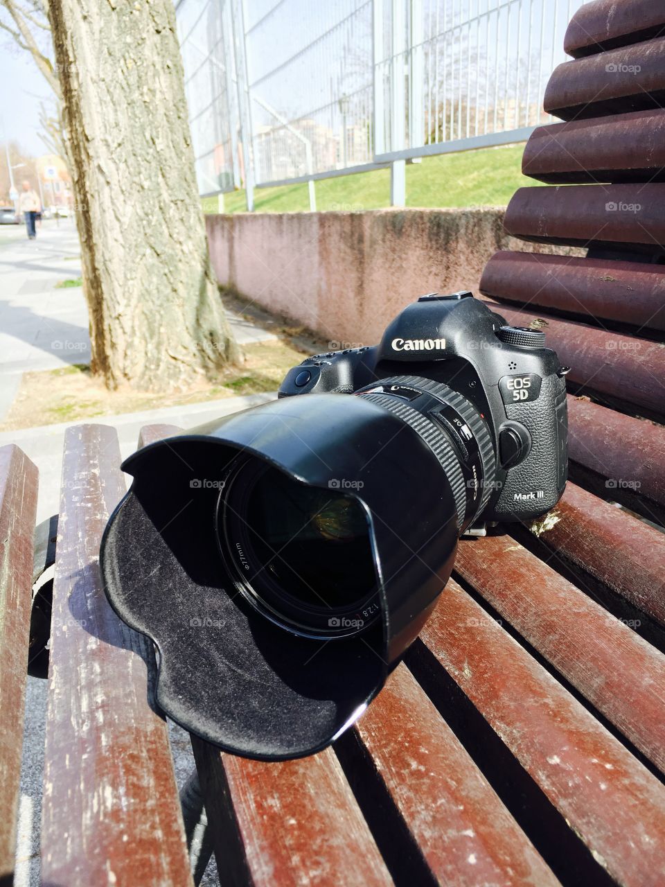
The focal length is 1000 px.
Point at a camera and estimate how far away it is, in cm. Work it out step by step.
Location: (331, 522)
Edge pixels: (157, 681), (540, 330)
Size in the image = √((540 - 157)² + (681 - 330)²) = 520 px
True size ≈ 21.1 cm
Distance = focal length · true size / size in the image = 1000 · 21.1 / 520 = 40.6 cm
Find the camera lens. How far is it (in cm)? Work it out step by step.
Location: (298, 551)
Edge pixels: (228, 471), (366, 627)
Size in the image = √((366 - 228)² + (627 - 471)²) = 208 px
True size ≈ 8.6 cm
Distance = focal length · true size / size in the image = 1000 · 8.6 / 208 = 41.3 cm
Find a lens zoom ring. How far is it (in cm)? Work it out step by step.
Location: (469, 420)
Edge pixels: (420, 376), (496, 477)
Size in the image = √((496 - 420)² + (477 - 376)²) = 126 px
True size ≈ 6.0 cm
Distance = focal length · true size / size in the image = 1000 · 6.0 / 126 = 47.6 cm
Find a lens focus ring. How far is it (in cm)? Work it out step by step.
Location: (442, 436)
Edge pixels: (399, 376), (488, 499)
Size in the image = √((488 - 399)² + (499 - 376)²) = 152 px
True size ≈ 6.5 cm
Distance = focal length · true size / size in the image = 1000 · 6.5 / 152 = 42.8 cm
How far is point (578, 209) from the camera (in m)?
0.681
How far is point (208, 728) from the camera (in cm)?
36.8
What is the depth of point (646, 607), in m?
0.454
